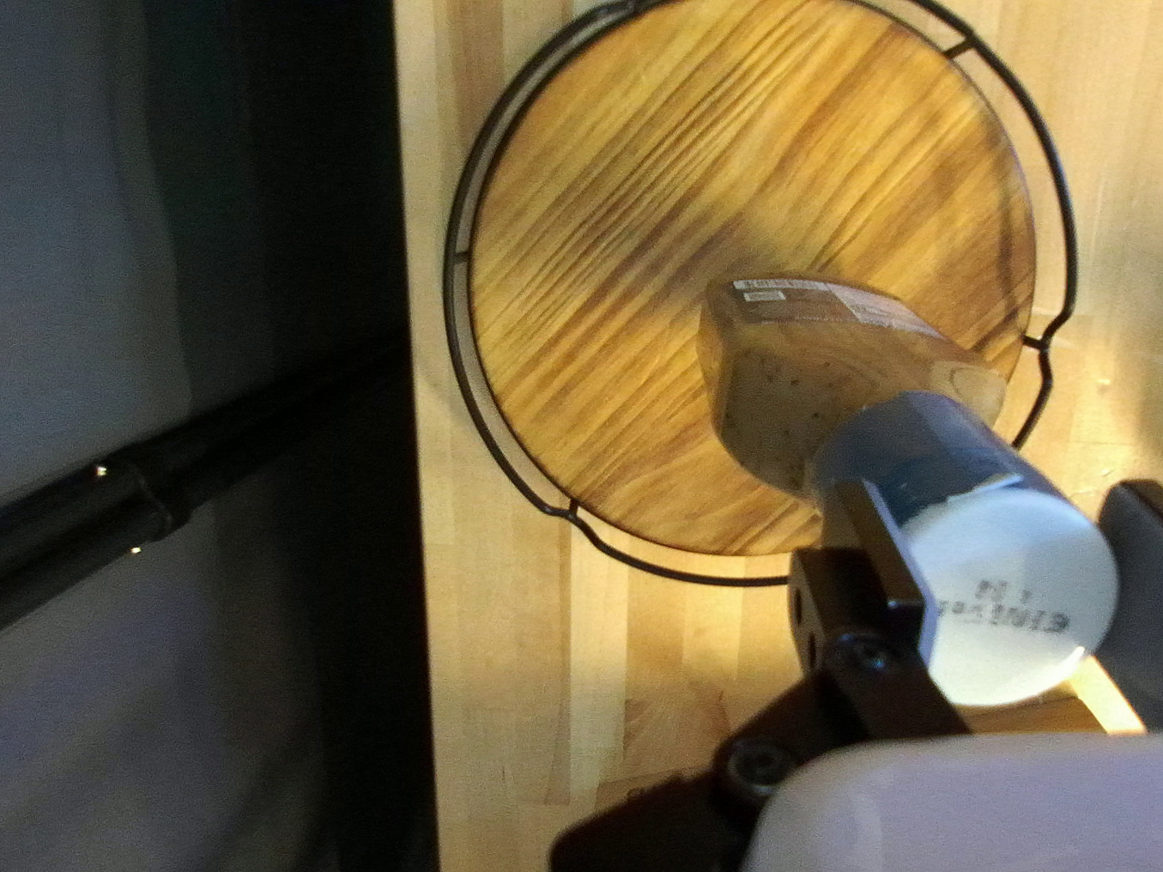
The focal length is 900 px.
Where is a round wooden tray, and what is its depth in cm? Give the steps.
Position in the image: (759, 136)
Edges: (523, 446), (958, 69)
Span in the image = sqrt((958 - 523)^2 + (446 - 69)^2) = 576 px
Real span: about 22.8 cm
Distance from the camera = focal length * real span / span in the image = 900 * 22.8 / 576 = 35.6 cm
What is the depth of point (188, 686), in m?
0.521
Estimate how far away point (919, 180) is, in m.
0.353
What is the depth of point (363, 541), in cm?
76.1
